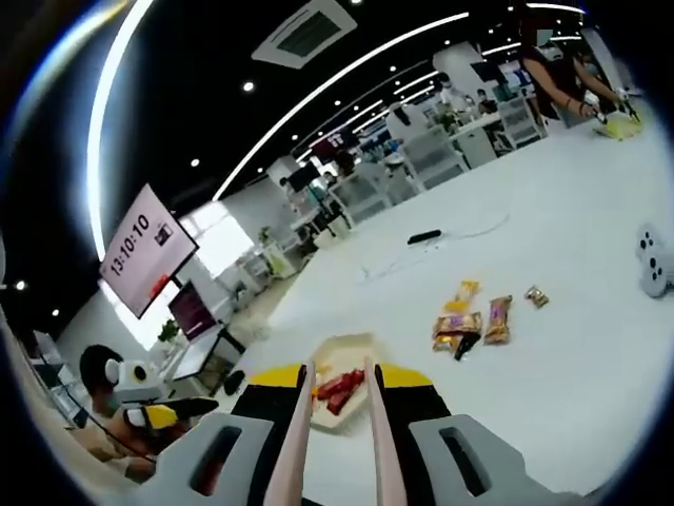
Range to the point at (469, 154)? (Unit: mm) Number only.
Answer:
2105
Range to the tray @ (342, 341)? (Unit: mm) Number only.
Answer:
448
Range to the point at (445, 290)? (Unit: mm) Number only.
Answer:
414
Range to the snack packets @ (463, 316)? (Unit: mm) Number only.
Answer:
311
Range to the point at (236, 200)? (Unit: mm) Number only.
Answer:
5392
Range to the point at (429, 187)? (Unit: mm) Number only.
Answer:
1733
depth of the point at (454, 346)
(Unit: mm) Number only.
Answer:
291
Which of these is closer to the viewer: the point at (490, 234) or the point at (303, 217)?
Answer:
point at (490, 234)
